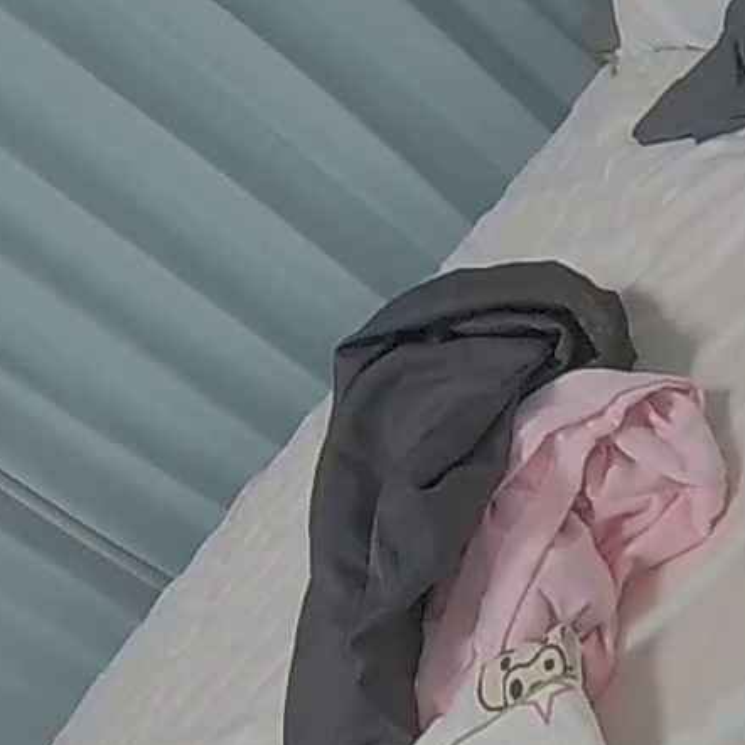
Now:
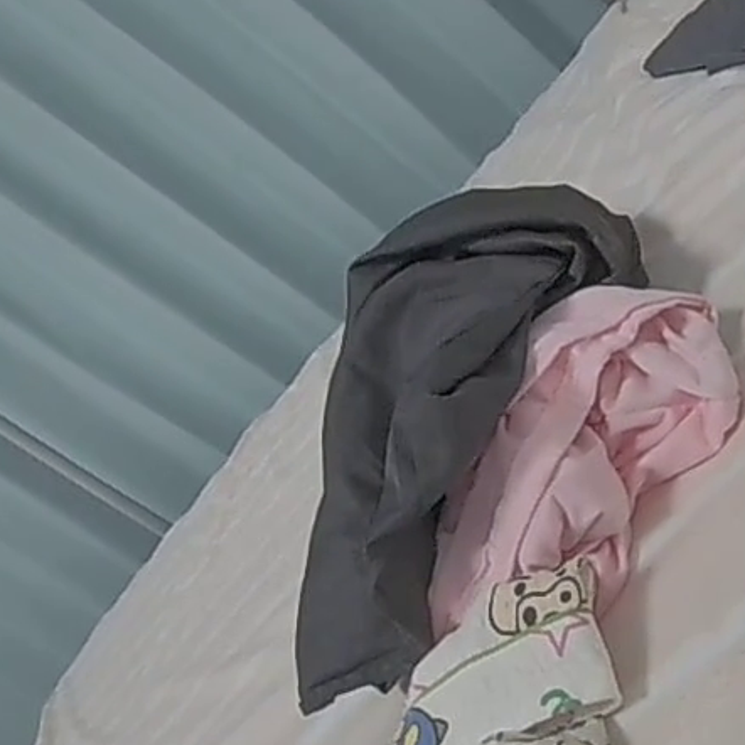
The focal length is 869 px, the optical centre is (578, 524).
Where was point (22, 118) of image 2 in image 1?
[19, 179]
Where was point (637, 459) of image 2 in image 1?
[624, 546]
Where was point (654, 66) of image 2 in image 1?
[642, 133]
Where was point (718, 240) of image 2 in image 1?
[706, 316]
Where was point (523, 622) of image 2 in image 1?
[510, 696]
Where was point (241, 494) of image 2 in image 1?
[234, 559]
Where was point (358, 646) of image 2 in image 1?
[343, 738]
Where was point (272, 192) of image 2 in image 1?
[266, 254]
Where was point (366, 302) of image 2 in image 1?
[353, 384]
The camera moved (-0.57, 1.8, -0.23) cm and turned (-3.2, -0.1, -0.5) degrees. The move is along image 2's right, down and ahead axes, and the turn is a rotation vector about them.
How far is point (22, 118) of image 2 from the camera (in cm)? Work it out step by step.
In image 1: (19, 179)
Lens distortion: too large to triangulate
Depth: about 125.1 cm
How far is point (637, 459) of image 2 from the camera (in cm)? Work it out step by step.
In image 1: (624, 546)
Lens distortion: small
Without the rotation = (624, 546) rotated by (3.2, 0.1, 0.5) degrees = (626, 498)
Disparity in y = 498 - 459 = 39 px
Pixels from centre = 498 - 524 = -26 px
Depth = (focal length * move down - pixels from centre * move ahead) / disparity = (869 * 1.8 - (-26) * (-0.23)) / 39 = (1564.2 - 5.98) / 39 = 1558.22 / 39 = 40.0 cm
